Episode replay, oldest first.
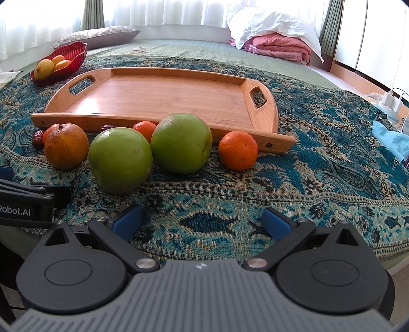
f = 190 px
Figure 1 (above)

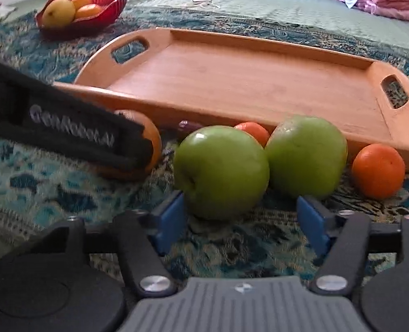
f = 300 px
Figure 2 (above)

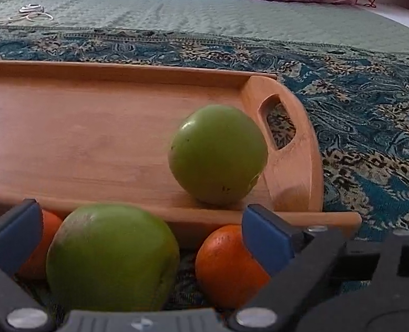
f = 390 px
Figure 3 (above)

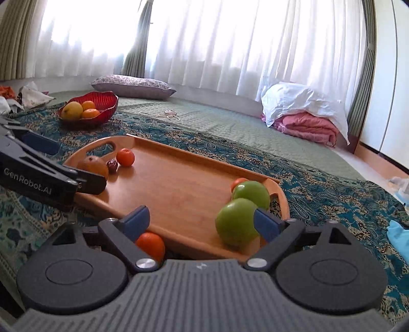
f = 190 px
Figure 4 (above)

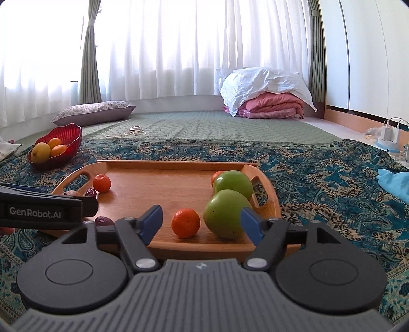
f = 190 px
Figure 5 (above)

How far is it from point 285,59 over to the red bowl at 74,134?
~178.1 centimetres
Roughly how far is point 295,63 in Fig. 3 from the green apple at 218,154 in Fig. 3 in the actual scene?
~33.6 centimetres
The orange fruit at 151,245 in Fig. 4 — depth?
~17.5 centimetres
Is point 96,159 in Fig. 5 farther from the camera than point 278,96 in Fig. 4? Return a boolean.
False
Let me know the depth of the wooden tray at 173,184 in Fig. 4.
~32.6 centimetres
